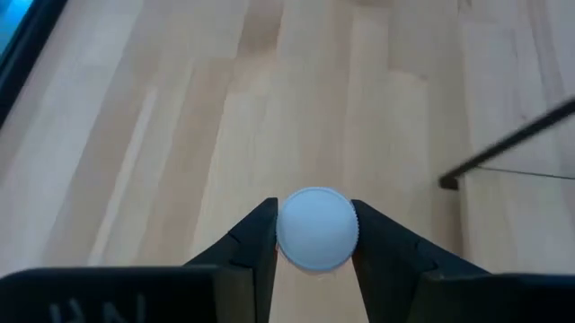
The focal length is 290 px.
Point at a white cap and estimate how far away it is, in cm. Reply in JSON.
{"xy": [316, 227], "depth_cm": 9.2}
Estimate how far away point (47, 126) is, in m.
0.324
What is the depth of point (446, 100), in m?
0.343
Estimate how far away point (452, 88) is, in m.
0.349
